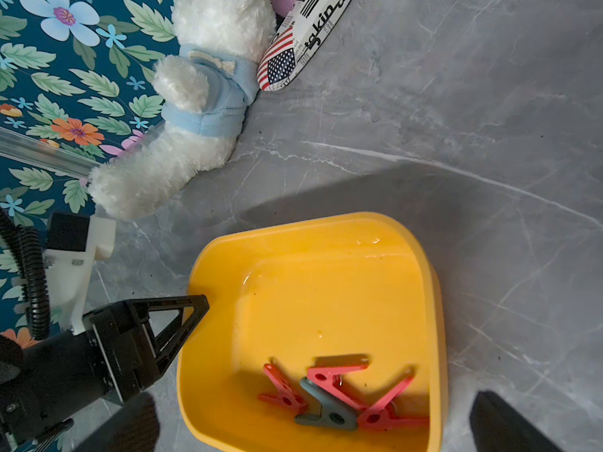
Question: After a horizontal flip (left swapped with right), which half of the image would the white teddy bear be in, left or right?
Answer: Right

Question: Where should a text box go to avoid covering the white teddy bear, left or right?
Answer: Right

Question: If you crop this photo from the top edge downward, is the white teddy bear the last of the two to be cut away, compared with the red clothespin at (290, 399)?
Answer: No

